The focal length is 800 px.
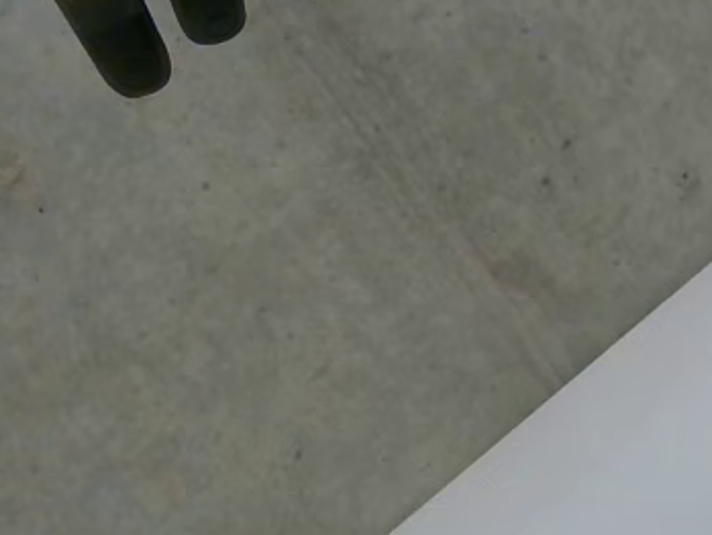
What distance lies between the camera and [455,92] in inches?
27.14

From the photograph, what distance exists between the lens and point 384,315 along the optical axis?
67.9cm

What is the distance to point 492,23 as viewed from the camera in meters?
0.694

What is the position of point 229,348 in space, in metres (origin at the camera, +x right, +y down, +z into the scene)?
(-0.100, 0.065, 0.664)

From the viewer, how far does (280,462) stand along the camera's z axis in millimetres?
668

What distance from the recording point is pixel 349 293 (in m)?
0.677

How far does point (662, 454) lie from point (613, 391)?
126 millimetres

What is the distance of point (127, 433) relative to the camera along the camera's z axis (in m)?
0.654

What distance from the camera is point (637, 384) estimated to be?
59.3cm

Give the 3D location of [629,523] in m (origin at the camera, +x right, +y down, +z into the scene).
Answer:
(0.158, 0.149, 0.448)

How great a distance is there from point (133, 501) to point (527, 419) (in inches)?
12.86

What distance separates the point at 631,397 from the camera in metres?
0.581

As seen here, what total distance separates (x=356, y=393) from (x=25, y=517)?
0.885ft

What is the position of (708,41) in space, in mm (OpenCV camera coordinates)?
(331, -212, 718)

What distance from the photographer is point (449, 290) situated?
68.7cm

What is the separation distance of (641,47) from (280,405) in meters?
0.452

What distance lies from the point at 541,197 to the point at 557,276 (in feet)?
0.237

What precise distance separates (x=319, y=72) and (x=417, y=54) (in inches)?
3.37
